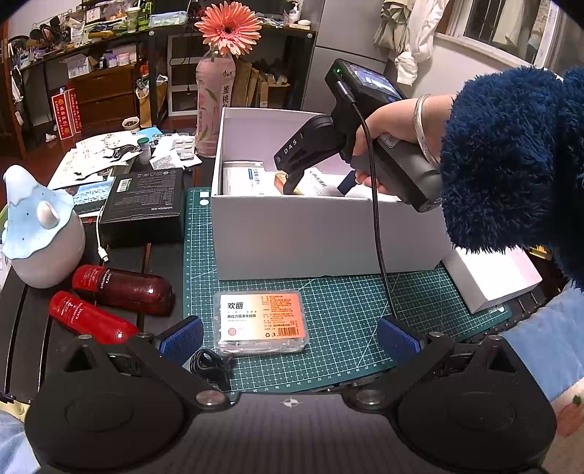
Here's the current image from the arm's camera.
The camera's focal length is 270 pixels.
> Quick question, how long is the orange label in inches? Reply in plain English.
In the real world, the longest dimension of the orange label is about 2.8 inches.
> I'd like the distance from the camera to the flower. Use inches. Reply in plain English.
The camera sees the flower at a depth of 11.2 inches.
> Given the orange label and the white box near 487,280, return the one farther from the camera. Reply in plain English.
Between the orange label and the white box near 487,280, the greater distance from the camera belongs to the white box.
> Please estimate how far the orange label near 254,316 lies from the white box near 487,280. Use inches. Reply in plain English.
Measured in 3D, the distance from the orange label near 254,316 to the white box near 487,280 is 14.4 inches.
